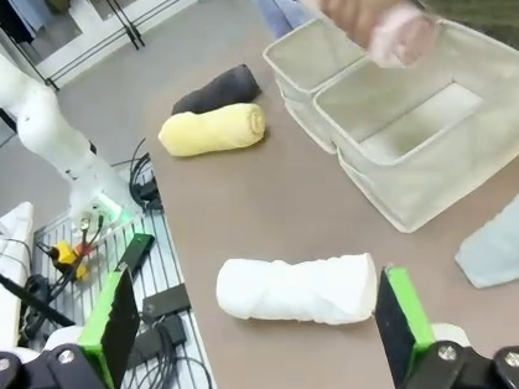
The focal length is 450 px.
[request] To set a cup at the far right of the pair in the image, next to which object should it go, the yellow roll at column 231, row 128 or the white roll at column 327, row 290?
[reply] the white roll
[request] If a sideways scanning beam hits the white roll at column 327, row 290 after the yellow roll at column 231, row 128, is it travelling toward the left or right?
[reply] right
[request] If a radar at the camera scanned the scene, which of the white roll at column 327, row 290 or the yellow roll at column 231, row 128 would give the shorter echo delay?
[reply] the white roll
